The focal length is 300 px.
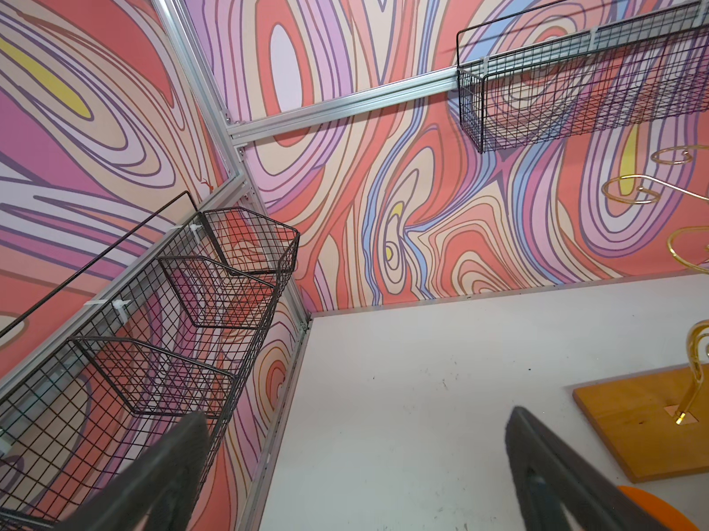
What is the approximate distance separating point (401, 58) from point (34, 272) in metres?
0.566

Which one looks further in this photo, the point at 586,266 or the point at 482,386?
the point at 586,266

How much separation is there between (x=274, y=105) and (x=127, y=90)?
236mm

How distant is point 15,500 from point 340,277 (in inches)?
23.68

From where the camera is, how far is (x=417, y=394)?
1.867 feet

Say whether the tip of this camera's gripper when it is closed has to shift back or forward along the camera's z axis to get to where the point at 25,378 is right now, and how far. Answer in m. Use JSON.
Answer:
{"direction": "forward", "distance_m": 0.139}

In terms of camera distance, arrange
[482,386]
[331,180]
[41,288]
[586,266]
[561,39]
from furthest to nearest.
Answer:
[586,266] → [331,180] → [482,386] → [561,39] → [41,288]

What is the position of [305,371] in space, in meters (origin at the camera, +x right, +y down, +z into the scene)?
(-0.112, 0.224, 0.673)

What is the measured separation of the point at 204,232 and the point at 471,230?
1.780ft

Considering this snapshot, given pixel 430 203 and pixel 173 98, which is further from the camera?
pixel 430 203

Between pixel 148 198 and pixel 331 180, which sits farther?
pixel 331 180

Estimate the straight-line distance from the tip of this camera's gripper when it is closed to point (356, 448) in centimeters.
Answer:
49.0

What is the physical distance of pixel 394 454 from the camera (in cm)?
49.6

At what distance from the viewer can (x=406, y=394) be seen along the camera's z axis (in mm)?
572

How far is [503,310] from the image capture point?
67.7cm

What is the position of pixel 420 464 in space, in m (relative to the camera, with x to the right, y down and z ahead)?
(0.103, 0.295, 0.476)

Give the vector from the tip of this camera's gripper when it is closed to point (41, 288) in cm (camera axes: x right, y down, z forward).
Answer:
(-29.1, -2.9, 17.6)

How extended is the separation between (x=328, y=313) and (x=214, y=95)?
1.747ft

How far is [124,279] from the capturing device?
343 mm

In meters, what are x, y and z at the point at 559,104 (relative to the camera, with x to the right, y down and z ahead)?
(0.364, -0.269, 0.532)

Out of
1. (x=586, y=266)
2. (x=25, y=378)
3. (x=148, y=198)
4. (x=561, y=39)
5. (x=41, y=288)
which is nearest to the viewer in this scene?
(x=25, y=378)

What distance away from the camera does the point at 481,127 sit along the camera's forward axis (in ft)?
1.812

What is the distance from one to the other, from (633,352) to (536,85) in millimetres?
472

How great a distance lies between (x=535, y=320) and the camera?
63.5 cm

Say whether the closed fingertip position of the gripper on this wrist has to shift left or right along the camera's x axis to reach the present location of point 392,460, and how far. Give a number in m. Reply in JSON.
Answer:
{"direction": "right", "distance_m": 0.064}

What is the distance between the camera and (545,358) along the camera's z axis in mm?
567

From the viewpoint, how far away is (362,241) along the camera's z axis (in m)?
0.709
